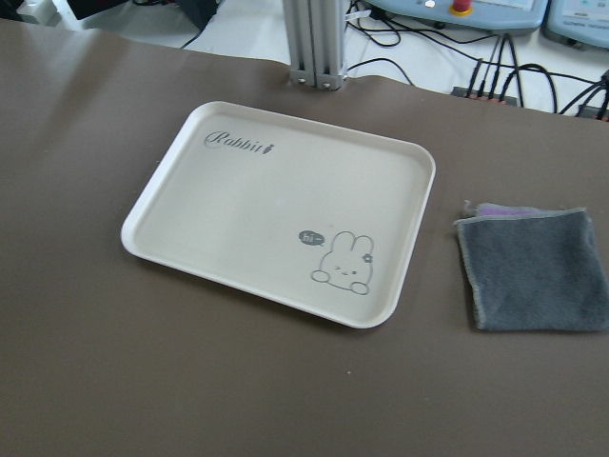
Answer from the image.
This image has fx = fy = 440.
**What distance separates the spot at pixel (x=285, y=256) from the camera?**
46 cm

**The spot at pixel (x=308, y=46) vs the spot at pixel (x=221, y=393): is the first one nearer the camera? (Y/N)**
N

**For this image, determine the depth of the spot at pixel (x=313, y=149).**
52 cm

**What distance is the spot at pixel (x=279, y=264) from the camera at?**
46 cm

